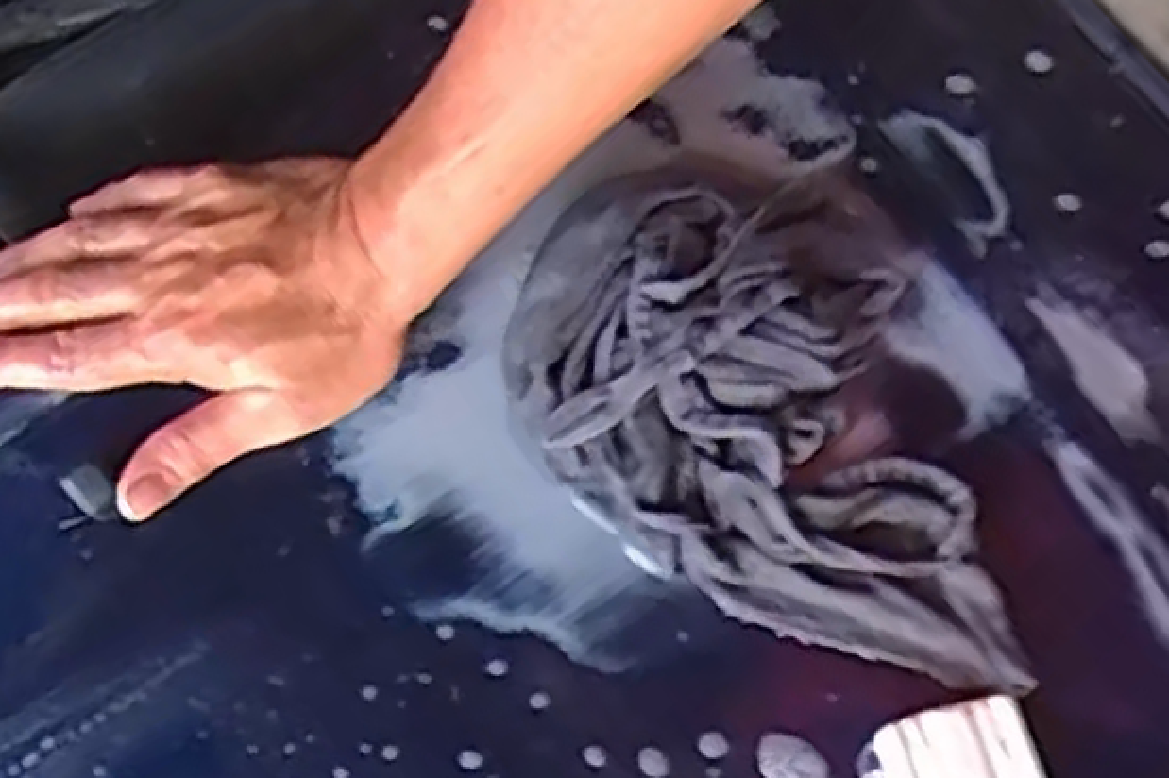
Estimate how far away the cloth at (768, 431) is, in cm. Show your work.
Opposite edges: (574, 204), (1024, 693)
Actual size ≈ 24.2 cm
Size in pixels = √((1024 − 574)² + (693 − 204)²) = 665 px
Focal length ≈ 1320 px
Distance from the camera = focal length × actual size ÷ size in pixels = 1320 × 24.2 ÷ 665 = 48.0 cm
